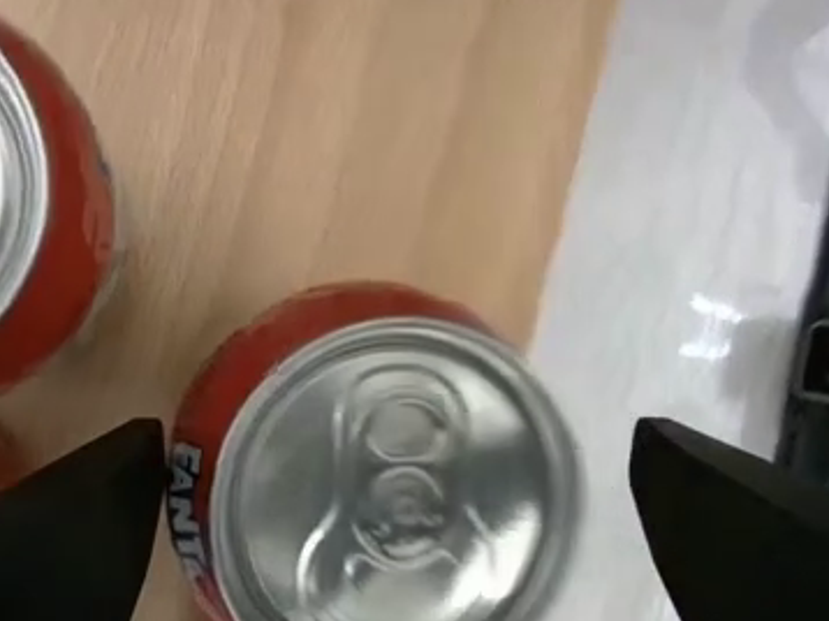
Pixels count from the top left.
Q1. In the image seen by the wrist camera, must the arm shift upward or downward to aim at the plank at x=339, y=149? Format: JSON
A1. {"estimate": "up"}

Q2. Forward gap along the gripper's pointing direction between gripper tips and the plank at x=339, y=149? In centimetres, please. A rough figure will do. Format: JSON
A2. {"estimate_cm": 13}

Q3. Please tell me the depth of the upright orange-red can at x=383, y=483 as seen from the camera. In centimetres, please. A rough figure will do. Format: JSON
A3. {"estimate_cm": 11}

